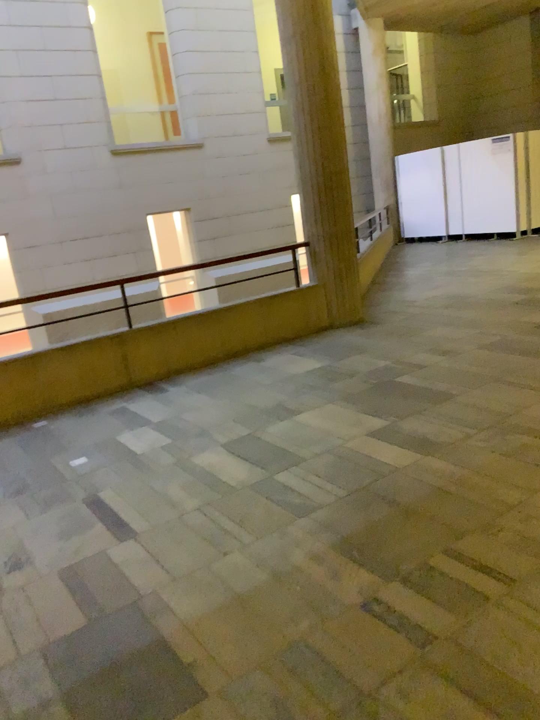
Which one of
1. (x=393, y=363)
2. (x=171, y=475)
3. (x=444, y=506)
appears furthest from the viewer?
(x=393, y=363)

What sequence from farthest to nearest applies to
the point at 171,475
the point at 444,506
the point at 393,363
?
the point at 393,363 → the point at 171,475 → the point at 444,506

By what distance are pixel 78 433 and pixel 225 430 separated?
110cm

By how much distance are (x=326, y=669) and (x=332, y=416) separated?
2133mm

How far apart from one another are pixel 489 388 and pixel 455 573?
2034 millimetres

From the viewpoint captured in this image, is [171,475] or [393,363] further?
[393,363]

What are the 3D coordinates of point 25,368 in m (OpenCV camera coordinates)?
(-1.92, 0.13, 4.74)

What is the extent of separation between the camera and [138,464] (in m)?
3.54

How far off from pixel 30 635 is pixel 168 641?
537 millimetres

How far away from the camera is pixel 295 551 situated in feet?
8.00

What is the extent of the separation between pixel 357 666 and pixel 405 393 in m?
2.45

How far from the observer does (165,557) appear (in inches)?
99.2

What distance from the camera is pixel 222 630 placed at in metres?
2.04

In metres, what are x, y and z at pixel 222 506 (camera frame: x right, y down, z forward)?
(-0.22, 0.74, 2.90)

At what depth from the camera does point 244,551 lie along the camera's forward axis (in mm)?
2494

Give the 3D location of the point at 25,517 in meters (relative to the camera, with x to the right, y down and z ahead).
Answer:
(-1.24, 0.84, 3.06)

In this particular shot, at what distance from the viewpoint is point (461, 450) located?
10.2 ft

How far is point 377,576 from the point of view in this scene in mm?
2199

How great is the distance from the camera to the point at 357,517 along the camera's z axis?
262cm

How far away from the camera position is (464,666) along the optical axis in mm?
1739

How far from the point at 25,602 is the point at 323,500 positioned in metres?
1.33

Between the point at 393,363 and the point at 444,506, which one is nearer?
the point at 444,506
